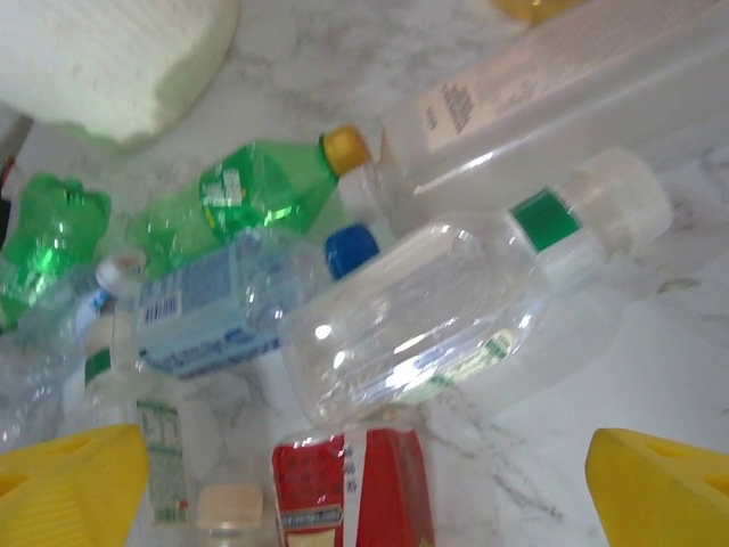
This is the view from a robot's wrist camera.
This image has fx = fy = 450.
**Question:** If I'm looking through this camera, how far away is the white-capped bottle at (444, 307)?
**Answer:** Approx. 17.1 cm.

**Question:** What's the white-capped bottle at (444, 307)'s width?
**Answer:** Approx. 6.6 cm.

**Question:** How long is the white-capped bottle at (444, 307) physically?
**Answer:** Approx. 15.9 cm.

